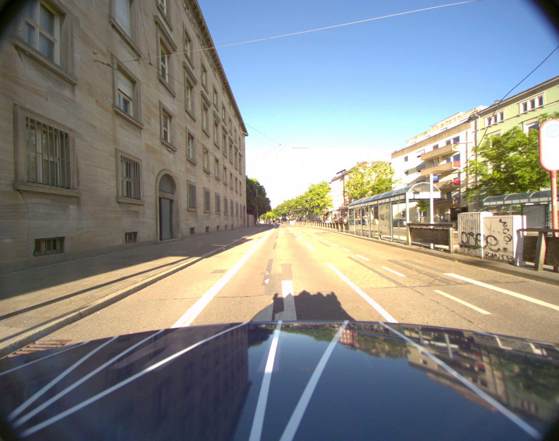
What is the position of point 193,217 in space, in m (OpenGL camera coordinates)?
(-7.32, 0.47, -16.61)

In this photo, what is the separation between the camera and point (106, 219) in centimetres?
838

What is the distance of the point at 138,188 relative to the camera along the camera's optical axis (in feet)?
33.6

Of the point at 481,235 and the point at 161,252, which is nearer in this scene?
the point at 481,235

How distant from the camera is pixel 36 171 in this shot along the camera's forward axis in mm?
6175

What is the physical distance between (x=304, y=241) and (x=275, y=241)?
7.29 ft

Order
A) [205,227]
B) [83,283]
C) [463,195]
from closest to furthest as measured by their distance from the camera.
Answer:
[83,283] → [205,227] → [463,195]

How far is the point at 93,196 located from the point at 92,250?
214cm

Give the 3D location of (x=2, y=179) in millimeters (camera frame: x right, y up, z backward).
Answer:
(-7463, 1149, -5264)

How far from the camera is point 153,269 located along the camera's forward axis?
670 centimetres

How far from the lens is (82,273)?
601cm

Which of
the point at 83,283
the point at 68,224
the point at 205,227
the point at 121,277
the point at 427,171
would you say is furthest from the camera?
the point at 427,171

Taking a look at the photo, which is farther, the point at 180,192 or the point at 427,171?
the point at 427,171

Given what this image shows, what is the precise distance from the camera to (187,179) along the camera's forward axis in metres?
15.6

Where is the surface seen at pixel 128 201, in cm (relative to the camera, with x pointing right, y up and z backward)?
(-731, 101, -945)

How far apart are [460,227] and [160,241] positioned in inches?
591

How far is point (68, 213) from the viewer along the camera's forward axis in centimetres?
687

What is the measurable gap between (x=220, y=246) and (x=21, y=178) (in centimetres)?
820

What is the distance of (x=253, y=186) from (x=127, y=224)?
155 ft

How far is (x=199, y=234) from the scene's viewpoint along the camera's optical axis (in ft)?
57.7

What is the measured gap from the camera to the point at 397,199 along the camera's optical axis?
10.2m

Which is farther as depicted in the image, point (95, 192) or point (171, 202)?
point (171, 202)

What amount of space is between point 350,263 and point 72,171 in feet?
34.6
